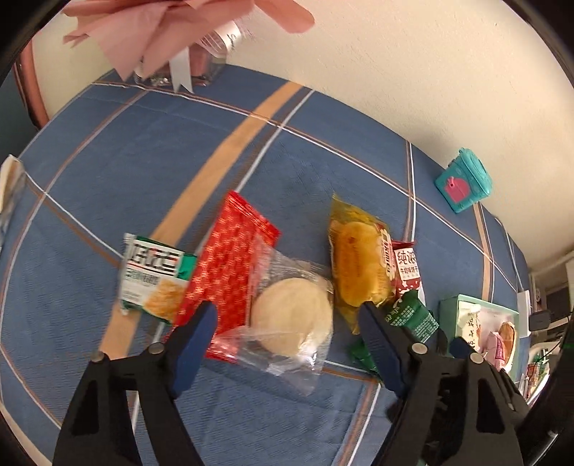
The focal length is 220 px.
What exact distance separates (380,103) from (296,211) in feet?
0.928

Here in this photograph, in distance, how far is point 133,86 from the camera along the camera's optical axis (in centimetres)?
23.3

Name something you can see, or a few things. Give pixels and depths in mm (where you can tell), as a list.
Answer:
- clear-wrapped bun [291,316]
- yellow cake [359,265]: 161 mm
- red pack [229,265]: 153 mm
- green-and-white cracker pack [152,276]: 136 mm

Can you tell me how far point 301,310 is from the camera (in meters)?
0.140

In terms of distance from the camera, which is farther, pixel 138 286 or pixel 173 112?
pixel 173 112

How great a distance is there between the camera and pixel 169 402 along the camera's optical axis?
4.5cm

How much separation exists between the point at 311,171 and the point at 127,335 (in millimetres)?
243

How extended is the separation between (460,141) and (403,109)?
0.133 meters

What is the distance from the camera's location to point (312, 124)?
0.890 feet

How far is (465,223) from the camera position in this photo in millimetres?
297

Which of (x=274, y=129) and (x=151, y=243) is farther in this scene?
(x=274, y=129)

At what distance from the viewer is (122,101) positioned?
216mm

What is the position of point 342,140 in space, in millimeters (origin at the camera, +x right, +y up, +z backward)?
(78, 146, -273)

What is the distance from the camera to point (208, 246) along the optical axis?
14.5 centimetres

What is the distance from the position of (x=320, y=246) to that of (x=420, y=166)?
0.874 feet

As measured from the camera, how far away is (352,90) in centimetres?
30.0

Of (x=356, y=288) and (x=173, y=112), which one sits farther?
(x=173, y=112)

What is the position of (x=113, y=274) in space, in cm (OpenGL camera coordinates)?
(-14.8, -2.4, -14.6)
